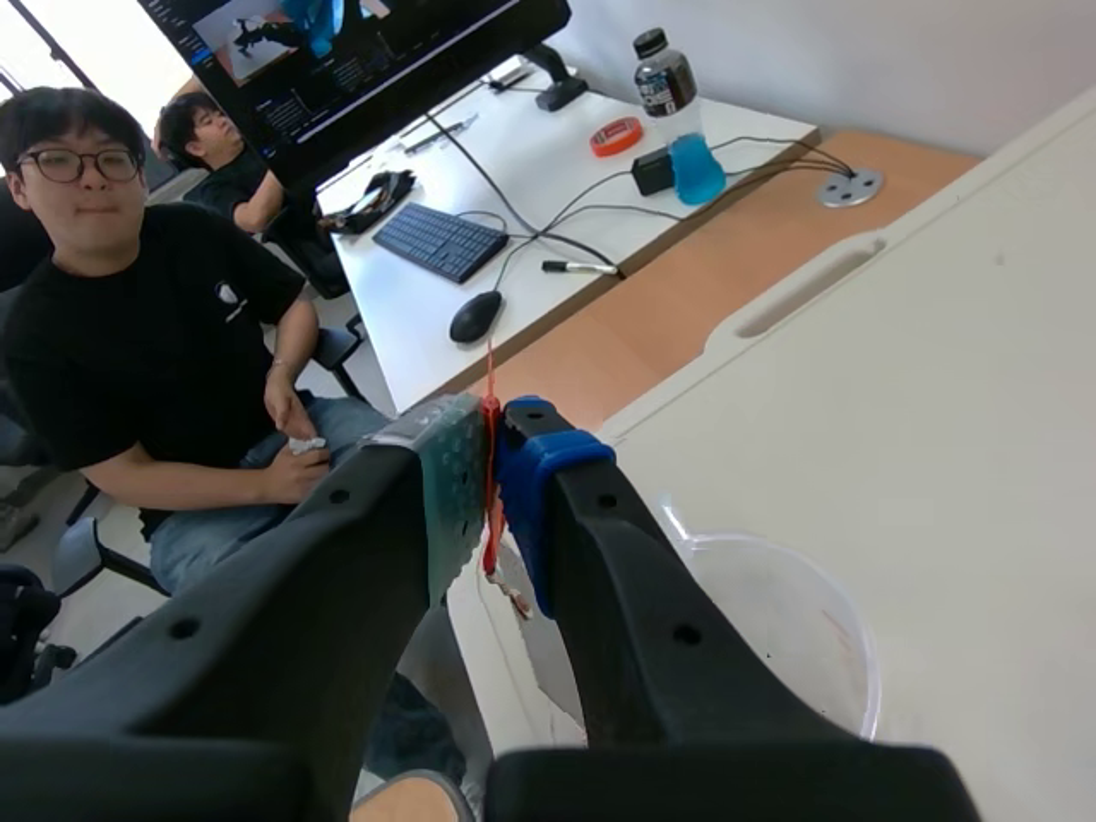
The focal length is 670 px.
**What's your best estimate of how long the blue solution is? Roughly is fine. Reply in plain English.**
Somewhere around 92 mm.

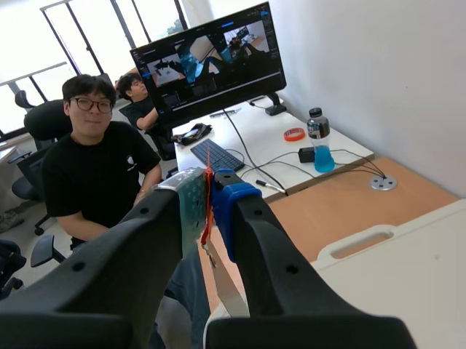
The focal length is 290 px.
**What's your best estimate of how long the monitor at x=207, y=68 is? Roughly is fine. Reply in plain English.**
Somewhere around 593 mm.

